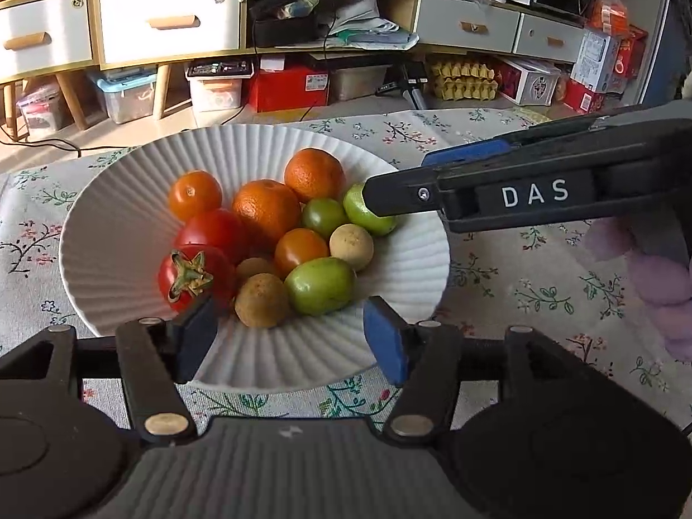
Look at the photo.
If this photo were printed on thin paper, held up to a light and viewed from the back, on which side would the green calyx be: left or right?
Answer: right
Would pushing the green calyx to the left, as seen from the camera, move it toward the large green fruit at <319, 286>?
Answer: no
